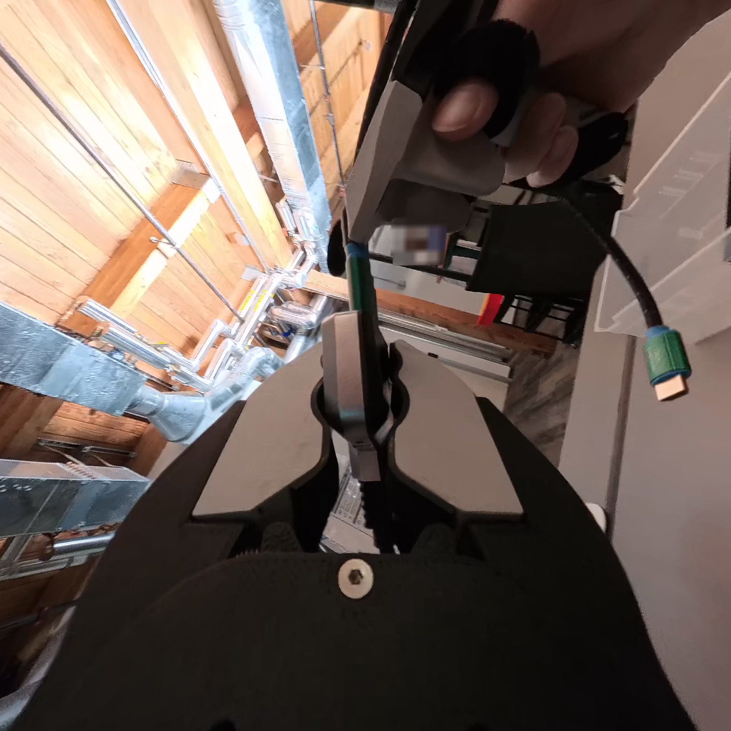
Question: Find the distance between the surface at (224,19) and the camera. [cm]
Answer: roughly 179.1 cm

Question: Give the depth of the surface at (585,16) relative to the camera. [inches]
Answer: roughly 4.7 in

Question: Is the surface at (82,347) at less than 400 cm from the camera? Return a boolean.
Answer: true

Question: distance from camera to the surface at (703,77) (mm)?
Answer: roughly 613 mm

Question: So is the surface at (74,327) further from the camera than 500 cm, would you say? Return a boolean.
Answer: false

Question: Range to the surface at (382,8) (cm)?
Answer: roughly 17.1 cm

